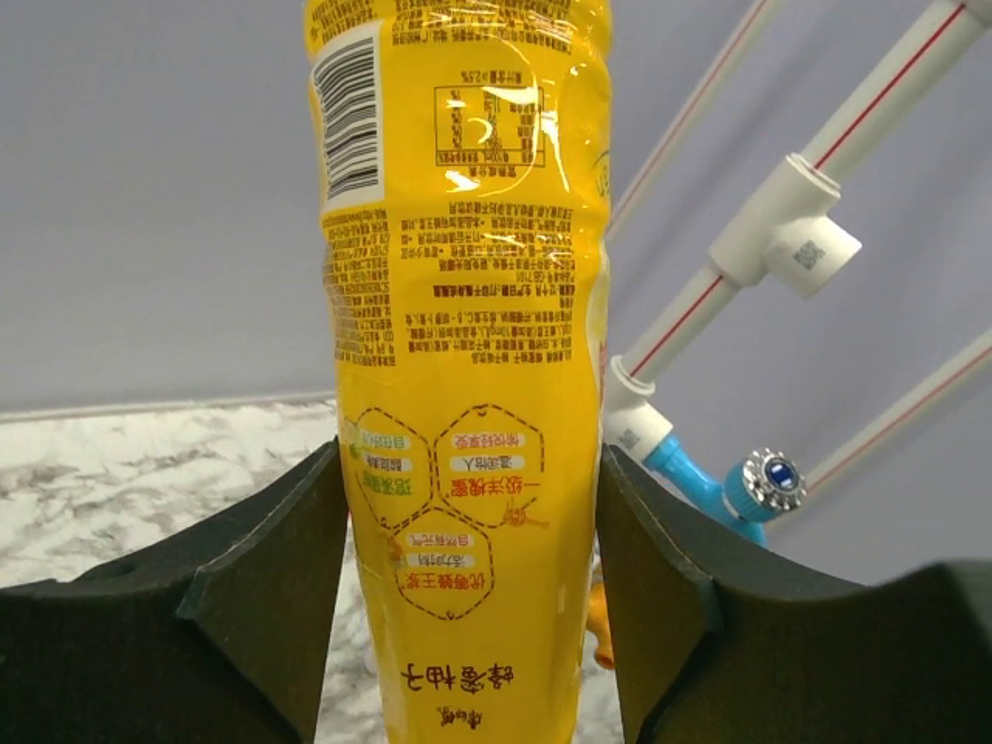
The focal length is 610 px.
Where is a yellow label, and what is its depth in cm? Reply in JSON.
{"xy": [462, 115], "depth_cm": 10.7}
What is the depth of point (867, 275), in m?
0.713
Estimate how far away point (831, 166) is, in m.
0.290
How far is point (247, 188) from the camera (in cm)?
61.0
